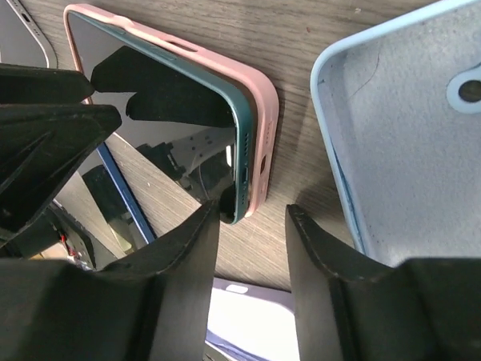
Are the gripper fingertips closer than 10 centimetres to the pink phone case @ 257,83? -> Yes.
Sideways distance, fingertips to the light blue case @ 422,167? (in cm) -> 5.6 centimetres to the right.
